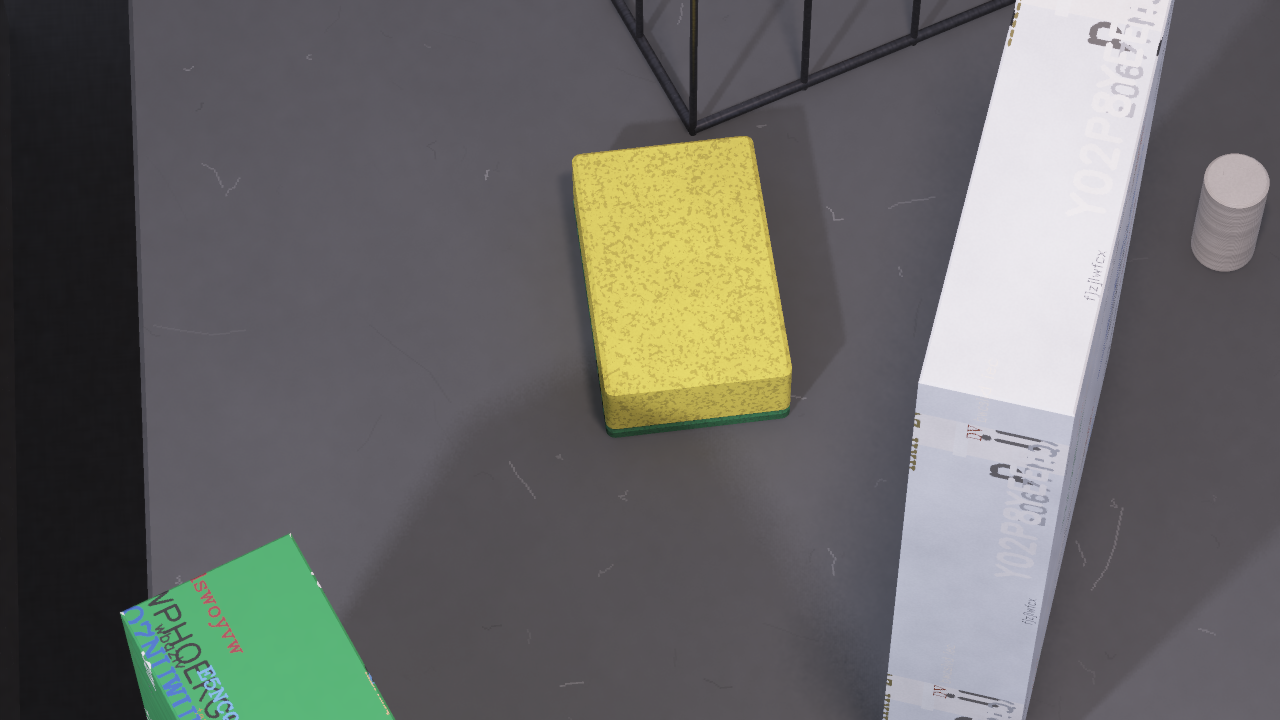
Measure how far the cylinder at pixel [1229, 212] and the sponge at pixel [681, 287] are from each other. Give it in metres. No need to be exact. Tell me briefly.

Roughly 0.2 m.

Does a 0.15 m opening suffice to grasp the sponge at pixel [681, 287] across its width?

Yes.

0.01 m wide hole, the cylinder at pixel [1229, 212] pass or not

No.

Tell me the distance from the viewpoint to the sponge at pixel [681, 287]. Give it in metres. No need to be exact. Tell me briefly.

Somewhere near 1.6 m.

